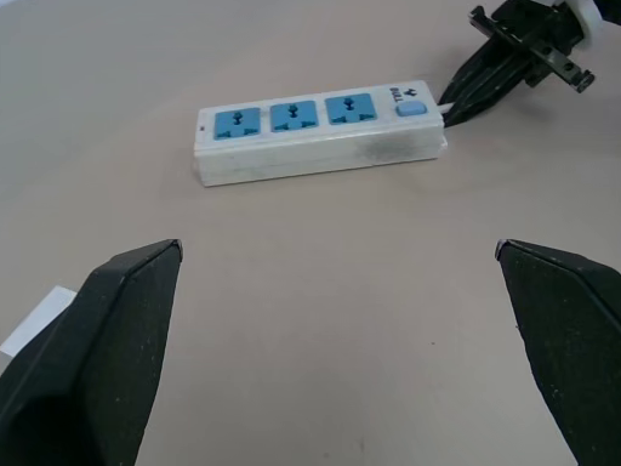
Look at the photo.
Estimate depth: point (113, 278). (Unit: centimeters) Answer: 7.3
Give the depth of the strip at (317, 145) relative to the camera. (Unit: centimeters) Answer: 32.5
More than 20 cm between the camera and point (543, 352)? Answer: no
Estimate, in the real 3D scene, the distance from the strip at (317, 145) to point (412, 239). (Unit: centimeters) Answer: 9.0
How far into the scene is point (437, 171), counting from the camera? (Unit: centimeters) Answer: 33.6
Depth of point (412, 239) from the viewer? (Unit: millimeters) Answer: 302
